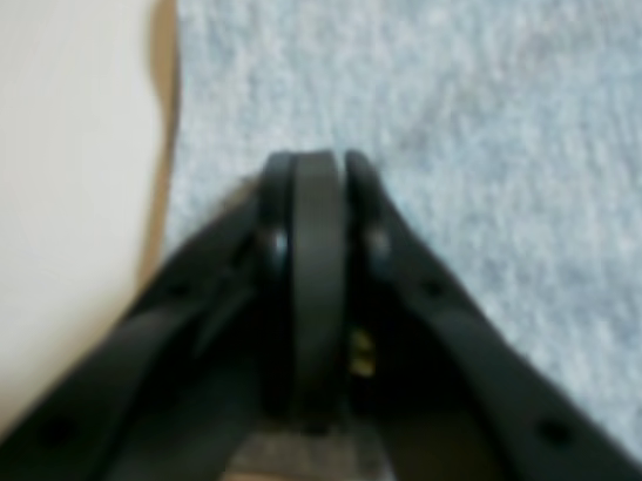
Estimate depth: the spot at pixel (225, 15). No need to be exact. 146 mm
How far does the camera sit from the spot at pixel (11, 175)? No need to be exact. 156 mm
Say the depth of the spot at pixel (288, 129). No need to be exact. 142 mm
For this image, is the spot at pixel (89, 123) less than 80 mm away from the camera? no
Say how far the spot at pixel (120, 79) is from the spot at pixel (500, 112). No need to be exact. 87 mm
